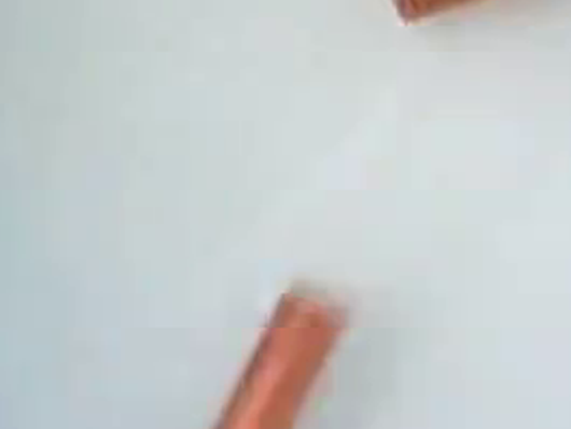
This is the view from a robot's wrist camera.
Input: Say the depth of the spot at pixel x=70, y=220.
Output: I'd estimate 25.6 centimetres.
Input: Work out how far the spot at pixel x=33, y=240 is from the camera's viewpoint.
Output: 25.7 centimetres or so.
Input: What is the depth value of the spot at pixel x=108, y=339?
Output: The camera is 26.3 centimetres from the spot at pixel x=108, y=339.
